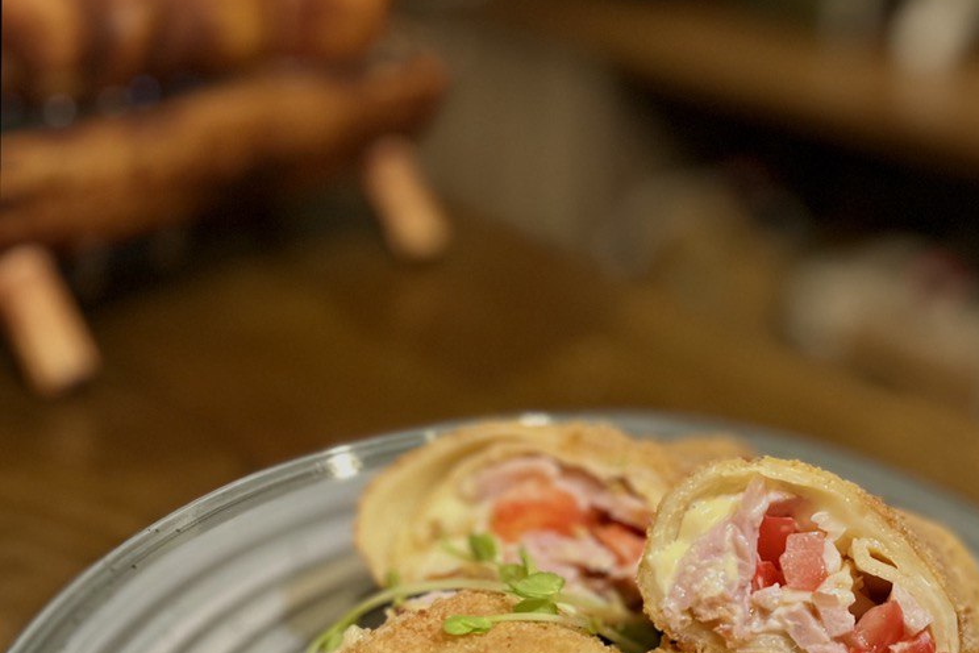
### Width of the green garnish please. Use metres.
0.022 m.

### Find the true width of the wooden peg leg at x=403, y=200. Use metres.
0.022 m.

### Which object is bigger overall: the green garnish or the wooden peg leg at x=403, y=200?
The green garnish.

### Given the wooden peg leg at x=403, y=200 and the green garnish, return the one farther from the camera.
The wooden peg leg.

